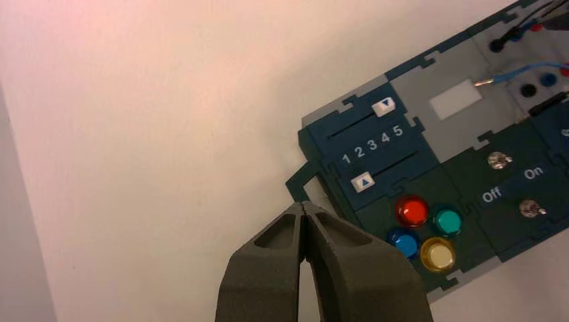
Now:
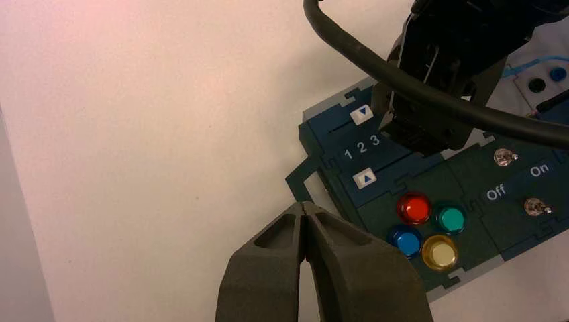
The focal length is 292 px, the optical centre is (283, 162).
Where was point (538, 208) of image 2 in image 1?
[533, 210]
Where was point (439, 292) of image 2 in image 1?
[438, 293]
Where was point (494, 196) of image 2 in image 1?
[489, 199]
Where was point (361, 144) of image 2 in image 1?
[359, 149]
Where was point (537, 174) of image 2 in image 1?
[531, 176]
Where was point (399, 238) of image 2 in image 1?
[397, 240]
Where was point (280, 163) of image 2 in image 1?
[280, 169]
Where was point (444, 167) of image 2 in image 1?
[440, 170]
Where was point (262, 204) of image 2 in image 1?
[263, 210]
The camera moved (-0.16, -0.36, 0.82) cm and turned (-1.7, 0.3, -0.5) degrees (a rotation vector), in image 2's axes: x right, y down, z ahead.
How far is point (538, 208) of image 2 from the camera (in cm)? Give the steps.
In image 1: (533, 210)
Lens distortion: small
With the camera's turn undone = (533, 210) rotated by (1.7, -0.3, 0.5) degrees = (529, 203)
Disparity in x = 529 - 538 = -9 px, too small to triangulate
Depth: about 27.2 cm
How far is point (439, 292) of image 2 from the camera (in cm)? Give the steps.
In image 1: (438, 293)
Lens distortion: small
With the camera's turn undone = (438, 293) rotated by (1.7, -0.3, 0.5) degrees = (433, 284)
Disparity in y = 284 - 292 = -8 px, too small to triangulate
Depth: about 27.4 cm
